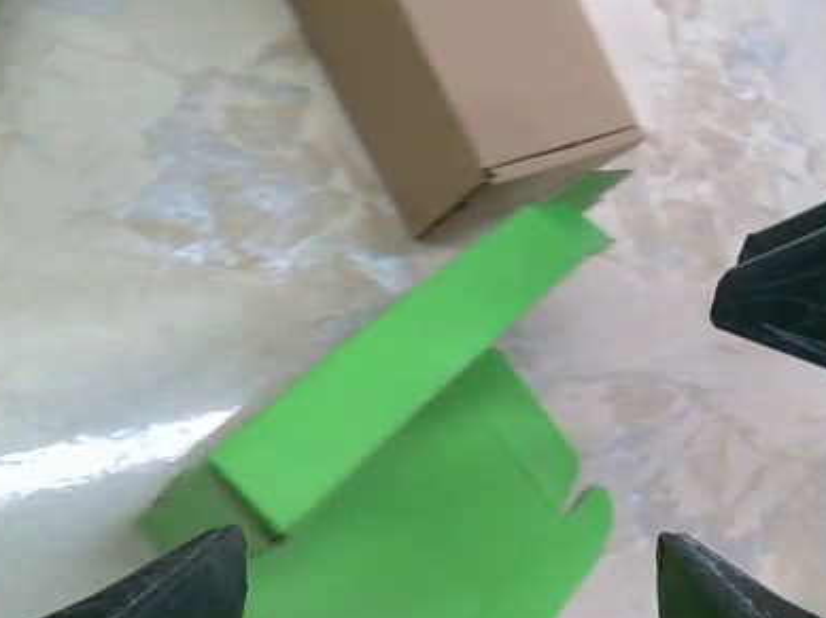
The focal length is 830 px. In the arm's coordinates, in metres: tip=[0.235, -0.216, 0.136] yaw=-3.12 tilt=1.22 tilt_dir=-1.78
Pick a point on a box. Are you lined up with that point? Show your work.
Box: at (444, 22)
Spot straight below the gripper: (230, 601)
Offset right in the picture ≈ 0.037 m
Offset up in the picture ≈ 0.192 m
Picture right, in the arm's axes = (cos(yaw), sin(yaw)) = (cos(-3.12), sin(-3.12)) = (-1.000, -0.022)
Picture up, in the arm's axes = (-sin(yaw), cos(yaw)) = (0.022, -1.000)
Move = offset right × picture right + offset up × picture up = 0.037 × (-1.000, -0.022) + 0.192 × (0.022, -1.000) = (-0.033, -0.193) m
Target = tip + move = (0.235, -0.216) + (-0.033, -0.193) = (0.202, -0.409) m
Length of the move = √((-0.033)² + (-0.193)²) = 0.196 m
Lined up (within 0.02 m)? 0.196 ≥ 0.02, so no
